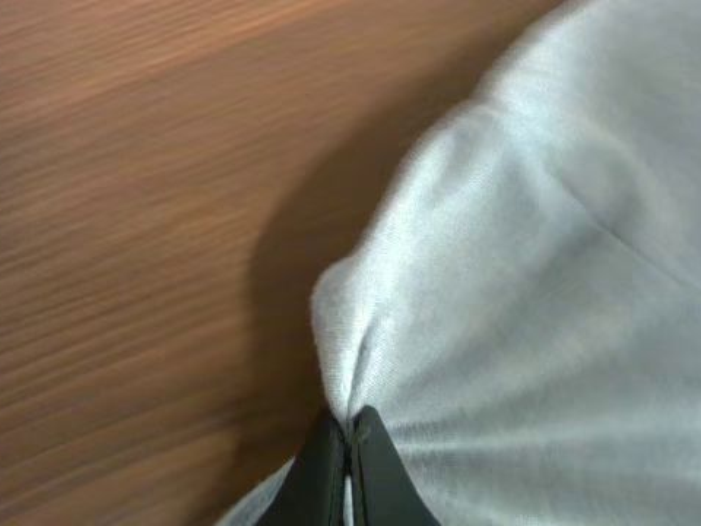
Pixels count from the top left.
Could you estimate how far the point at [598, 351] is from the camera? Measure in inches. 4.1
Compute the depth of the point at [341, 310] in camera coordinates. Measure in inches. 4.1
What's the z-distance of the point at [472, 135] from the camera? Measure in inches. 4.3
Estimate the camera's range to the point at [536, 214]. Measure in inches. 4.3
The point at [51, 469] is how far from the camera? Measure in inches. 3.9
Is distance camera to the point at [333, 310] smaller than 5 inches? Yes
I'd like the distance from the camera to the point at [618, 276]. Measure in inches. 4.2
